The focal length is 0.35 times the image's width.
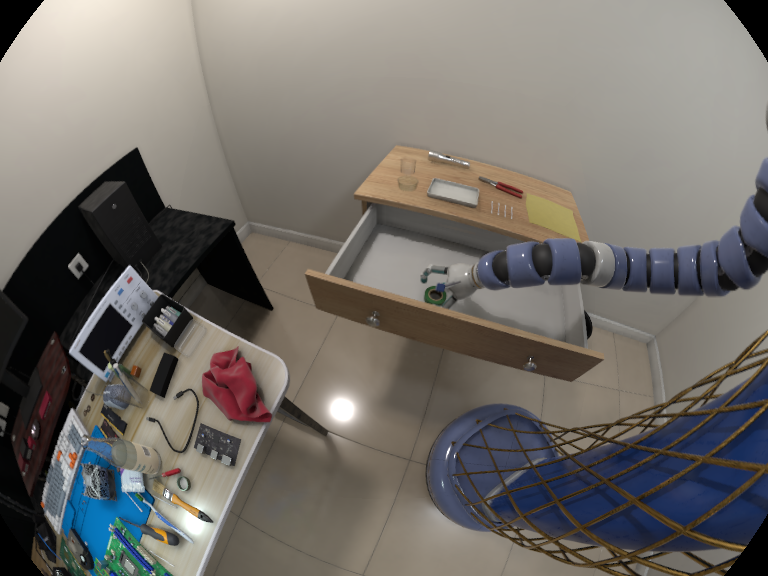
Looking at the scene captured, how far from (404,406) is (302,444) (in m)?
0.506

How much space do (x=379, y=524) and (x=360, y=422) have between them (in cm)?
48.9

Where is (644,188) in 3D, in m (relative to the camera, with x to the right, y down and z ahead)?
(1.131, -0.432, 0.713)

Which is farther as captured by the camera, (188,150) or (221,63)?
(188,150)

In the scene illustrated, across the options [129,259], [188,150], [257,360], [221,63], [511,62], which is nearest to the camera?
[257,360]

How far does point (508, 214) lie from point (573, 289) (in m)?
0.312

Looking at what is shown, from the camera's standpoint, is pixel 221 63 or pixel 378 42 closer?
pixel 378 42

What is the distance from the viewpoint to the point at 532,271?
1.501ft

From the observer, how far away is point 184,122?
3.295 ft

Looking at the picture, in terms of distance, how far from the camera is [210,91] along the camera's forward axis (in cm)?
103.2

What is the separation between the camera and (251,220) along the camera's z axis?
1832mm

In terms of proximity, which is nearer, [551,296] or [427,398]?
[551,296]

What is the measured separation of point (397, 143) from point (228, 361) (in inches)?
41.49

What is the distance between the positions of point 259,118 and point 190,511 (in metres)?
1.611

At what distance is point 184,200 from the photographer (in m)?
1.229

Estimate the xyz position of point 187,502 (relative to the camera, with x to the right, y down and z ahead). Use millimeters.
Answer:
(-387, 423, 304)

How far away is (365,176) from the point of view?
4.122 feet

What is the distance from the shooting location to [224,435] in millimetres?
406

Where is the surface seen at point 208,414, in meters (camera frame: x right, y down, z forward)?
(-0.363, 0.262, 0.430)

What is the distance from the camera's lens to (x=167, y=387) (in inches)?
17.66

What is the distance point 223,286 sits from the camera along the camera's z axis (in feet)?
4.917

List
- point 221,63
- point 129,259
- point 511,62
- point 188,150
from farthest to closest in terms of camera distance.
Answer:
point 188,150 > point 221,63 > point 129,259 > point 511,62

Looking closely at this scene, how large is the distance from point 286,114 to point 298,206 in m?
0.601
